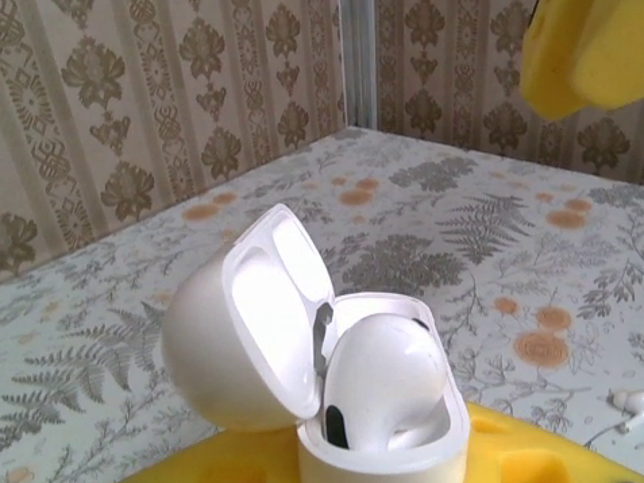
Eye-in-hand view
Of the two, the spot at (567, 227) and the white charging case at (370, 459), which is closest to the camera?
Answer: The white charging case at (370, 459)
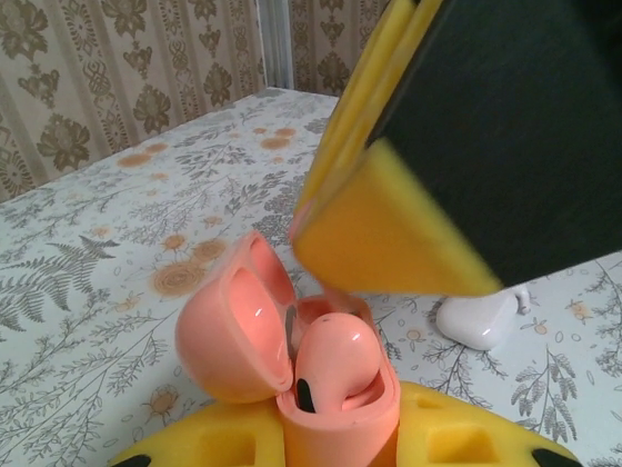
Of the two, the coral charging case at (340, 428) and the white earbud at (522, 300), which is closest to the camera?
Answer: The coral charging case
